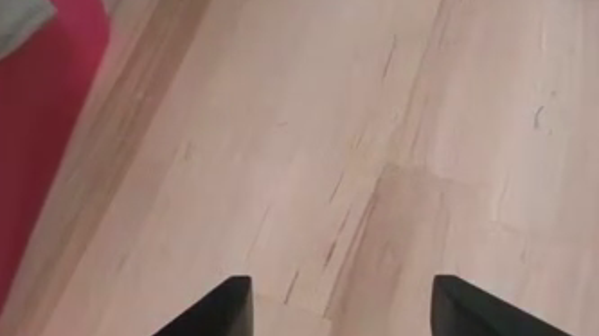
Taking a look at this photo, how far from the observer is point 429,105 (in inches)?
10.71

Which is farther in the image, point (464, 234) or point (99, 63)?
point (99, 63)

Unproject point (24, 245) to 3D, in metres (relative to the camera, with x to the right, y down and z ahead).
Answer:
(-0.123, 0.035, 0.255)

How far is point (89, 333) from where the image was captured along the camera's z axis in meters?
0.237

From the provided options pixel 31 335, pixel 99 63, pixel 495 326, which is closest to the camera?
pixel 495 326

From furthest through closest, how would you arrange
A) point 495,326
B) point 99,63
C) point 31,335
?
1. point 99,63
2. point 31,335
3. point 495,326

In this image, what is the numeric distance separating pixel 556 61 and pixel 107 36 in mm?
220

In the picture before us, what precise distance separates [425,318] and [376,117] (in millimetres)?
94

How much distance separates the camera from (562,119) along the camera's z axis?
0.264m

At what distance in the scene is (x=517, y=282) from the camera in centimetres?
23.3

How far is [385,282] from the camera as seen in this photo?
0.777 feet

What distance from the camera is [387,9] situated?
0.978 ft

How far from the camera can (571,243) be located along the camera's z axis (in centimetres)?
23.8

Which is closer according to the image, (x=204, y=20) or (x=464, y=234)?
(x=464, y=234)

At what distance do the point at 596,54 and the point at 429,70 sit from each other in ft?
0.256

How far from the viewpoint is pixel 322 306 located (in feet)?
0.770

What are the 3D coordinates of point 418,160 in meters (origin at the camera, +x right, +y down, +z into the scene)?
(0.053, -0.003, 0.260)

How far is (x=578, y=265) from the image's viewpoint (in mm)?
234

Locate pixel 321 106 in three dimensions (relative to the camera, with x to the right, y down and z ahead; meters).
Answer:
(0.010, -0.028, 0.276)

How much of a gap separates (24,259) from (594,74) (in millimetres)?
272

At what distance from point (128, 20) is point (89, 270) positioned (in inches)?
5.31

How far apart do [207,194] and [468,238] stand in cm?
11.4

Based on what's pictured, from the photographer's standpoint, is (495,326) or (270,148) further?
(270,148)
